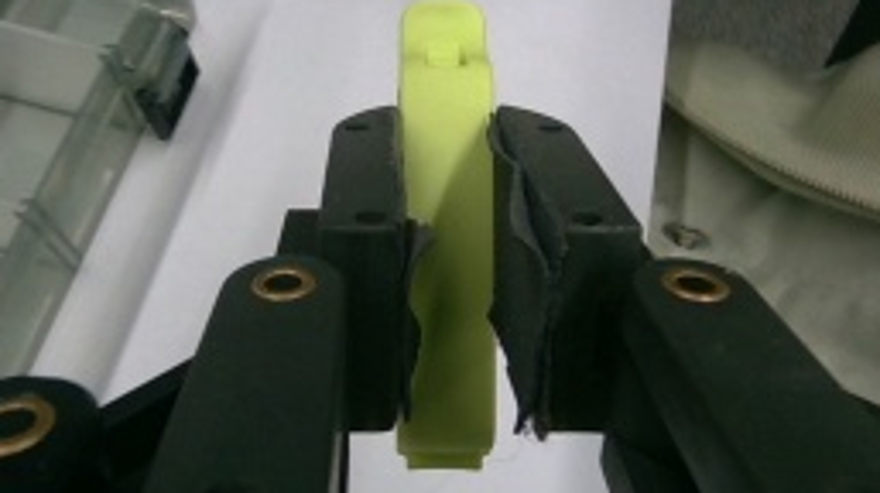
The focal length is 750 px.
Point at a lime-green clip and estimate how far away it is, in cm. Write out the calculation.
Pixel: (443, 94)
Opposite edges: (446, 1), (446, 467)
Apparent span = 467 - 1 = 466 px
Actual span ≈ 6.2 cm
Depth = focal length · actual span / apparent span = 750 · 6.2 / 466 = 10.0 cm
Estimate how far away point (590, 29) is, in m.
0.266
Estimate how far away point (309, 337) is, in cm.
6.7
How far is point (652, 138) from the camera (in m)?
0.246
